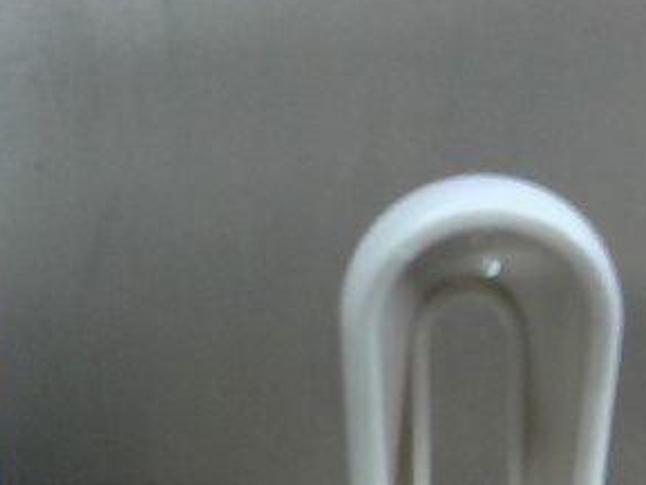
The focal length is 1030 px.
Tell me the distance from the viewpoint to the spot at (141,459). About 0.224 metres.
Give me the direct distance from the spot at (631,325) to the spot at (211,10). About 0.111 metres.
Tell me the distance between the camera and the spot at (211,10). About 0.218 metres.
